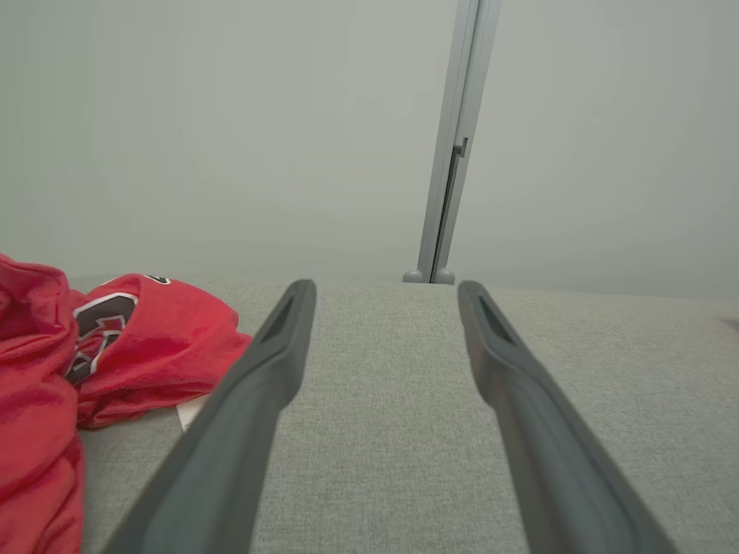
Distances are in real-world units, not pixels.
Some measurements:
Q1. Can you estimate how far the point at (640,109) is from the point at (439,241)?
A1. Best guess: 43.3 cm.

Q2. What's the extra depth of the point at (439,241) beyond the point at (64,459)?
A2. Roughly 55.6 cm.

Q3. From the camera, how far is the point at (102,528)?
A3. 19.3 cm, roughly.

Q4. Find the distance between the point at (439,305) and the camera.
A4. Estimated at 41.3 cm.

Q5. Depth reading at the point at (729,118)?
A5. It's roughly 62.1 cm from the lens.

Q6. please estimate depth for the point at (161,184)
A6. Somewhere near 67.5 cm.

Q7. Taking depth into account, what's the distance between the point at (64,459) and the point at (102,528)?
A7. They're about 4.0 cm apart.

